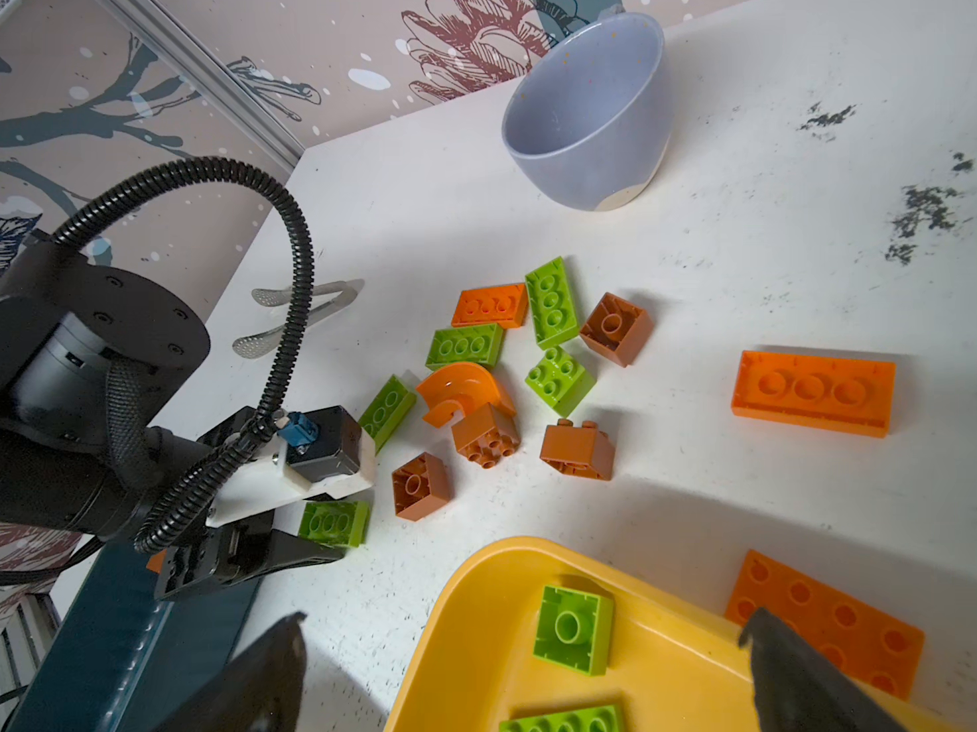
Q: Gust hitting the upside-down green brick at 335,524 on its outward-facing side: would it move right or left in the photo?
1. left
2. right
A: 2
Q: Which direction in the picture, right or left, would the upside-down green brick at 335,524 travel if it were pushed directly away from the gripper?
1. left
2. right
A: 1
